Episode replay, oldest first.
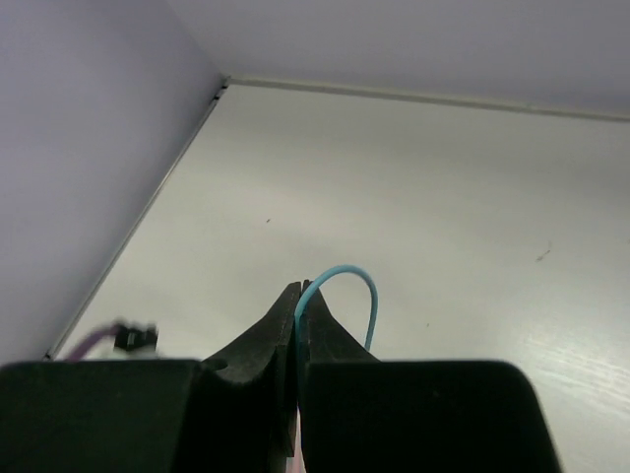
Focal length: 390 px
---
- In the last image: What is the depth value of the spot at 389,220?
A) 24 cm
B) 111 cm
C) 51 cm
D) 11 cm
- C
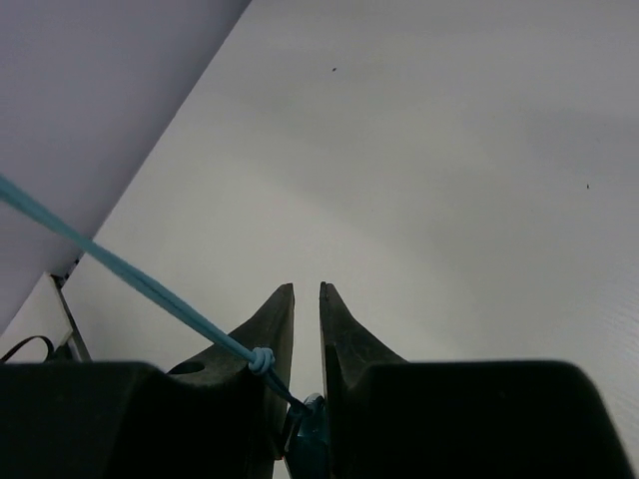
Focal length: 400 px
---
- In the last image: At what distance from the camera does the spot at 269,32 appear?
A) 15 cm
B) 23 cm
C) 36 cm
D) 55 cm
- D
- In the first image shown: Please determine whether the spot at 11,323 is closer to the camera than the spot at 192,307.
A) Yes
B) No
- B
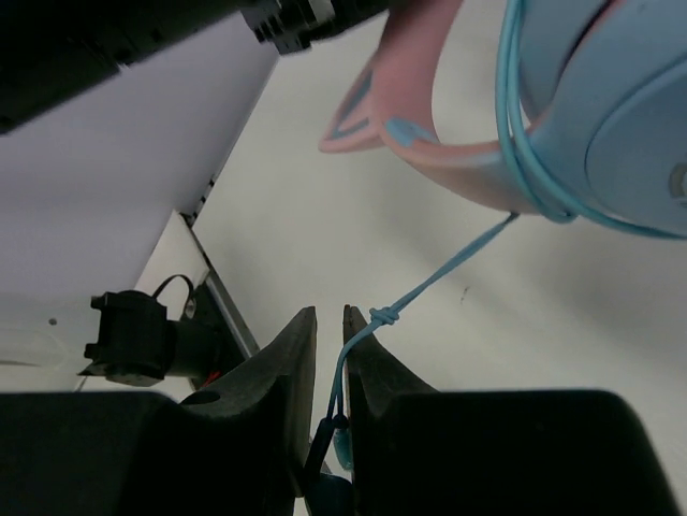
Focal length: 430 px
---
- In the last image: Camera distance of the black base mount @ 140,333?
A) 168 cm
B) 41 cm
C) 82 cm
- B
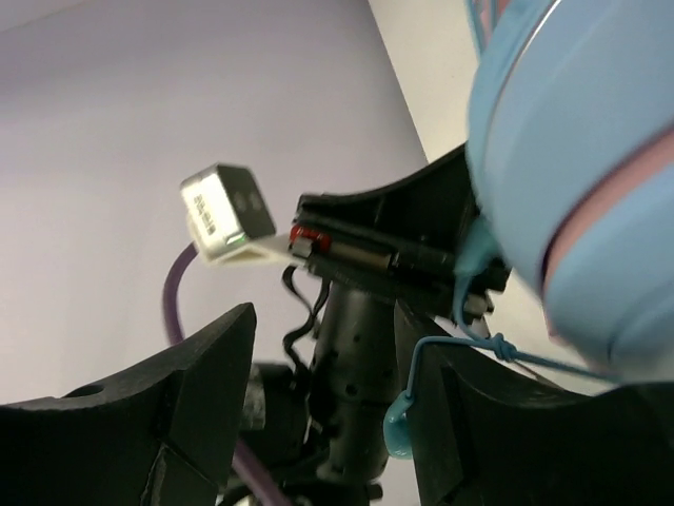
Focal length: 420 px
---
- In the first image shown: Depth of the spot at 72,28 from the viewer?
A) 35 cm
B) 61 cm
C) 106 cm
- B
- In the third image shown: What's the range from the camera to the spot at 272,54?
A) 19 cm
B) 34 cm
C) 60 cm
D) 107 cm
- C
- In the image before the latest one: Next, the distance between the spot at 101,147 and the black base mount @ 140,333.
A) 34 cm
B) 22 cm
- A
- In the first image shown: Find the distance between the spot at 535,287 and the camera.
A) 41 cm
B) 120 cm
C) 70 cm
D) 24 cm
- A
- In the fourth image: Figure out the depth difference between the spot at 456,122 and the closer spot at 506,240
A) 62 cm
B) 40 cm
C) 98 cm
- B
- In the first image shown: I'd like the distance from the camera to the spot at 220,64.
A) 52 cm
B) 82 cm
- B
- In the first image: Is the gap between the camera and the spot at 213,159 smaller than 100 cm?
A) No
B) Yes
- B
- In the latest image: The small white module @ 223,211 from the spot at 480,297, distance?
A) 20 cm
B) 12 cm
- B
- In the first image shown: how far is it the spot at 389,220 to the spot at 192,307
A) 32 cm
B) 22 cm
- A
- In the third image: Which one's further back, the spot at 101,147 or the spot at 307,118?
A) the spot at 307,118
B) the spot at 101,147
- B
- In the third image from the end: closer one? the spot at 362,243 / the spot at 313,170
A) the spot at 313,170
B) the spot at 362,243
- B
